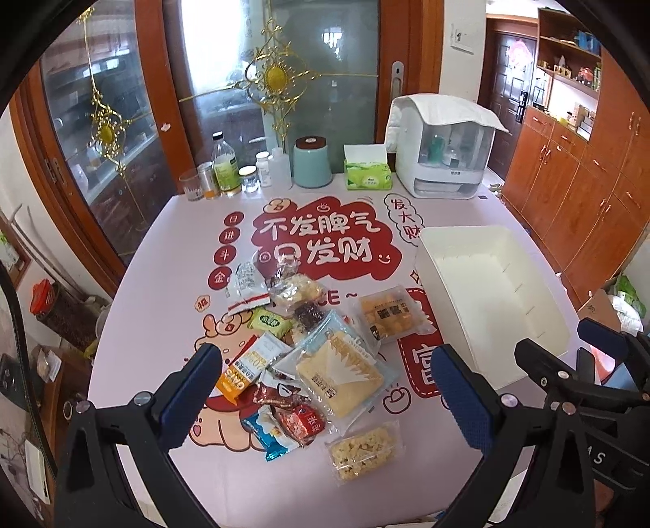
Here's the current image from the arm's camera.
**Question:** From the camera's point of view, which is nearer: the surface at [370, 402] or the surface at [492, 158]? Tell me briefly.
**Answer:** Going with the surface at [370, 402].

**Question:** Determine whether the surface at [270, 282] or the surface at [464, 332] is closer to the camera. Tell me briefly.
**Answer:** The surface at [464, 332].

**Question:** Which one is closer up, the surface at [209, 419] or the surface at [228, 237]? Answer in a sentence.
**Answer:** The surface at [209, 419] is in front.

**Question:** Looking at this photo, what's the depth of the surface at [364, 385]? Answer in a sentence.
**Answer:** The depth is 32.1 cm.

